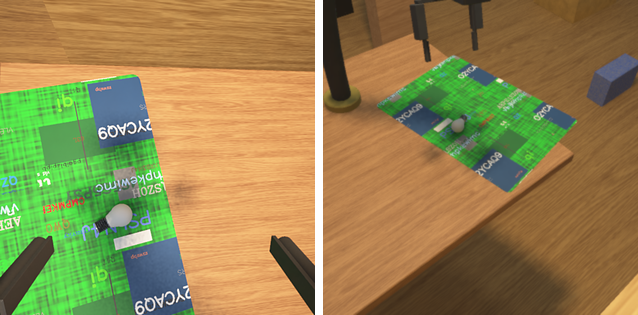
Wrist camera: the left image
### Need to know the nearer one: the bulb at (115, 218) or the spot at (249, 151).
bulb at (115, 218)

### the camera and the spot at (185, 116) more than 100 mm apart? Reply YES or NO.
YES

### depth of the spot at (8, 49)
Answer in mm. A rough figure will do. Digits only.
1232

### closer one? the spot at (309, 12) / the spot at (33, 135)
spot at (33, 135)

